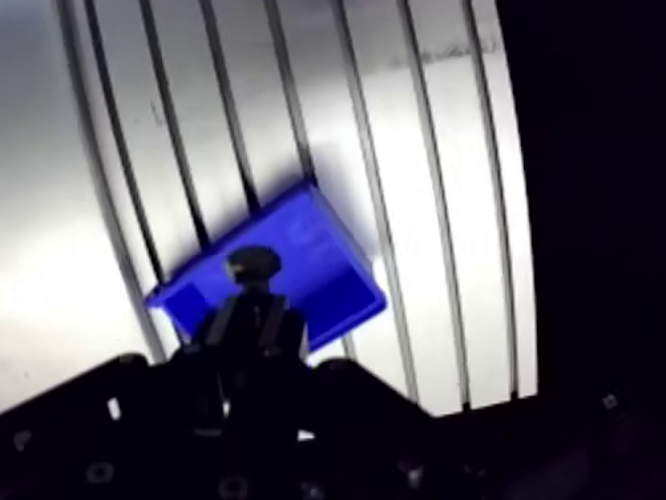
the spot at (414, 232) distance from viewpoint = 41.8 cm
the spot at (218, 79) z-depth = 38.3 cm
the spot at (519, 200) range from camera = 40.7 cm
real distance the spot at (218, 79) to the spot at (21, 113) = 18.5 cm
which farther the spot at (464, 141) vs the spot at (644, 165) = the spot at (644, 165)
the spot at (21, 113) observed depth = 37.8 cm
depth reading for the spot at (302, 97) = 38.4 cm
